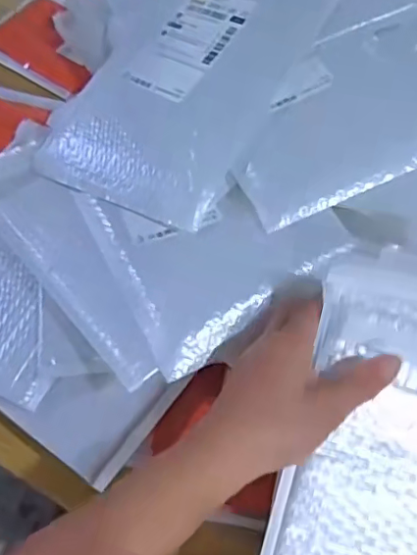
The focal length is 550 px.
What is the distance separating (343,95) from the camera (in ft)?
1.56

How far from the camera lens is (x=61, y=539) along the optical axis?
0.31m

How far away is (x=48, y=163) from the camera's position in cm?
49.1

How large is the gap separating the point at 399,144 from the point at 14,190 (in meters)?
0.33

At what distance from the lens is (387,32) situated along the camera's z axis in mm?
504

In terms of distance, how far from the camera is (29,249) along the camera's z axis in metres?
0.46

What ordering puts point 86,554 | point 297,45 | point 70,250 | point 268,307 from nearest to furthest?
1. point 86,554
2. point 268,307
3. point 70,250
4. point 297,45

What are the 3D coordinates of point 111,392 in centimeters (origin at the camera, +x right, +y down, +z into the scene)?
(-7.3, 8.6, 40.6)

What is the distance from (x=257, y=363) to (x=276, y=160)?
0.19 meters

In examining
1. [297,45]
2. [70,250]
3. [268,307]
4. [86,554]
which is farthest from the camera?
[297,45]

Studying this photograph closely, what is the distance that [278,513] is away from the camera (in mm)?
338

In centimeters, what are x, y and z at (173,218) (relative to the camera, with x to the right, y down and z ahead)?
(-2.8, -4.7, 44.5)

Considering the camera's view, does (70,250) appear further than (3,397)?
Yes

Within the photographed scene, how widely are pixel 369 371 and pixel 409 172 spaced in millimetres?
182

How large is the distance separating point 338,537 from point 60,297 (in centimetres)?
26.5

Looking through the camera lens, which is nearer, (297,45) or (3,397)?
(3,397)

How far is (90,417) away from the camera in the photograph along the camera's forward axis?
15.65 inches

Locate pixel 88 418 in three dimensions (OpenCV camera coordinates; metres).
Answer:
(-0.088, 0.103, 0.397)

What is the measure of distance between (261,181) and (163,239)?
9.3 centimetres

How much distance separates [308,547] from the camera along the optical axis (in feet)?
1.09

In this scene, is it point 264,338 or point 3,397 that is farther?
point 3,397

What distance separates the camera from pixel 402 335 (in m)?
0.37

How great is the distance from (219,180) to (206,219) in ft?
0.11
